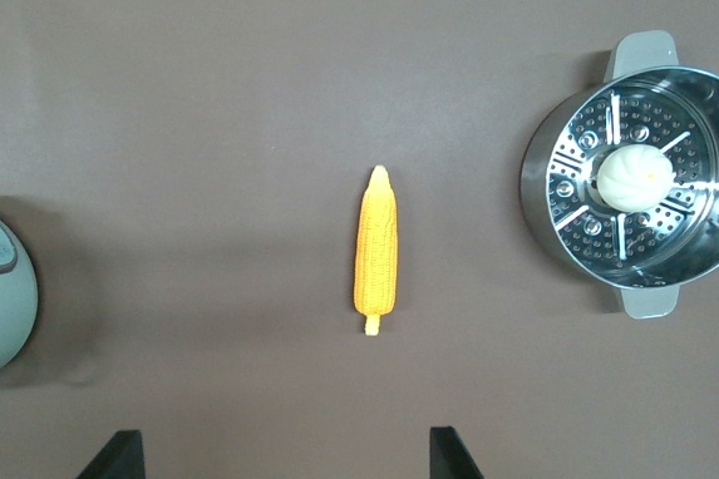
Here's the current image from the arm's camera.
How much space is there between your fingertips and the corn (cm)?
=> 42.8 centimeters.
